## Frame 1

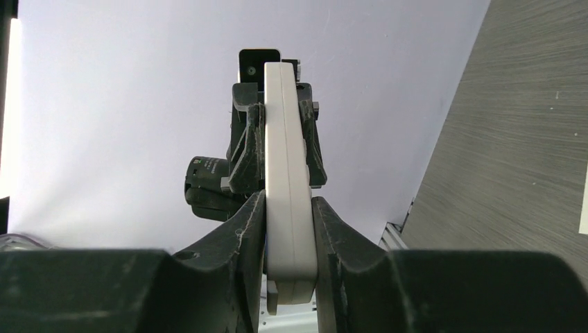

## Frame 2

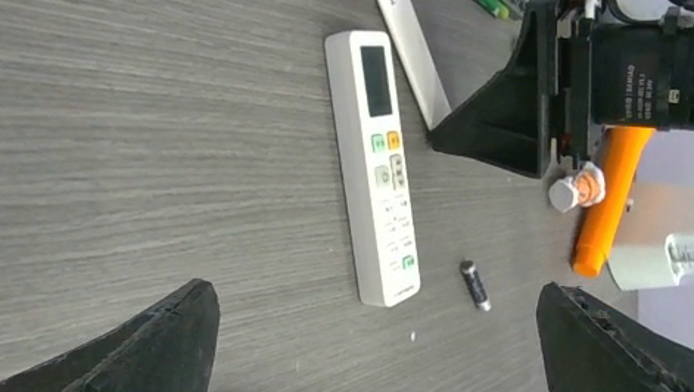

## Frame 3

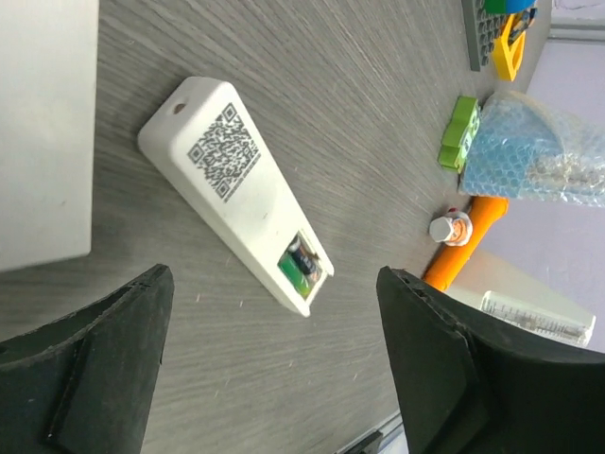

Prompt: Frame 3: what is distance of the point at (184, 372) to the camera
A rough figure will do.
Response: About 20 cm

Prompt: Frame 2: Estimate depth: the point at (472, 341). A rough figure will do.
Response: About 46 cm

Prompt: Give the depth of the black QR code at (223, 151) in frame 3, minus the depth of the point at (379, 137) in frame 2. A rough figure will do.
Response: -20 cm

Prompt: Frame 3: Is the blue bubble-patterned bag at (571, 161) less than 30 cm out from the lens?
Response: No

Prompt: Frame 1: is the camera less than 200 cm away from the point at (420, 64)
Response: Yes

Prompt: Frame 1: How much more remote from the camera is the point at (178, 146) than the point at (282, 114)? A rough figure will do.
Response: About 54 cm

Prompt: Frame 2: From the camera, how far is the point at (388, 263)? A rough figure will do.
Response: About 35 cm

